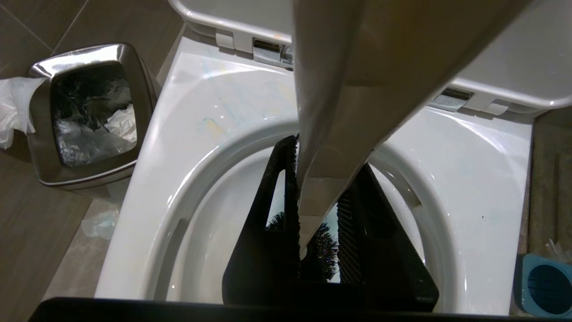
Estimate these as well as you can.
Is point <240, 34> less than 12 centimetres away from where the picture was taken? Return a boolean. false
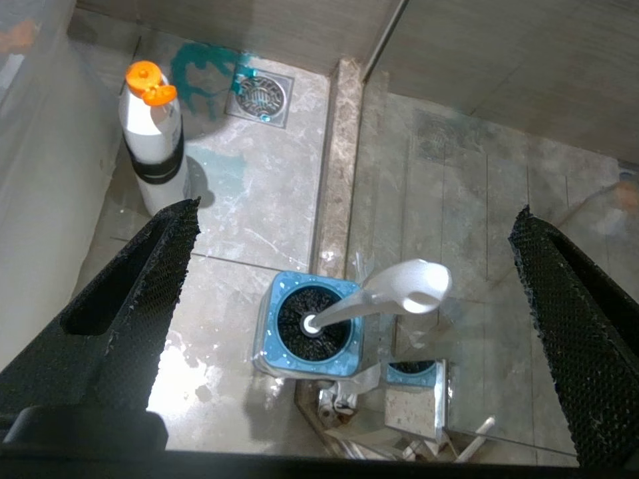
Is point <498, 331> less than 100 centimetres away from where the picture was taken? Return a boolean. true
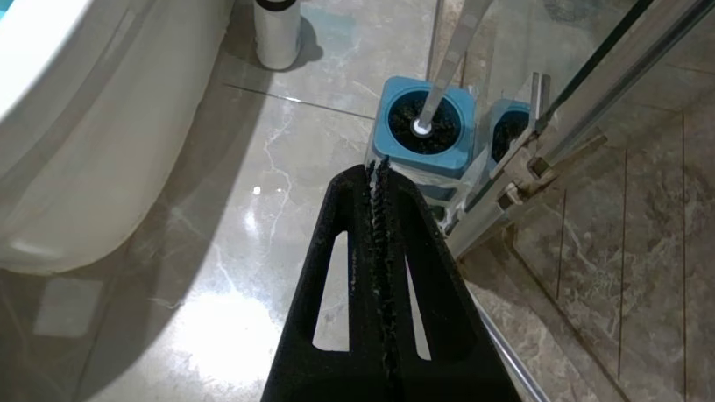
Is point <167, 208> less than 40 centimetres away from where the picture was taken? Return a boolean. false
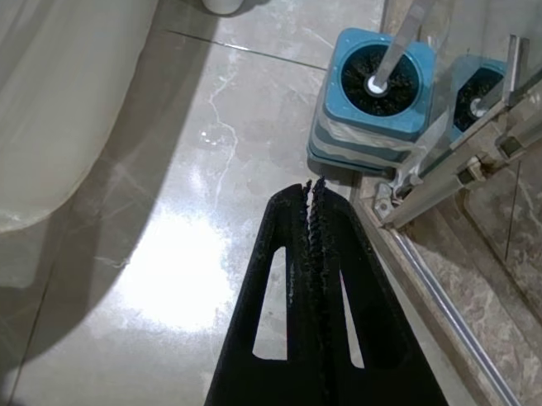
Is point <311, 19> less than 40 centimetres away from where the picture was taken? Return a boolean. false
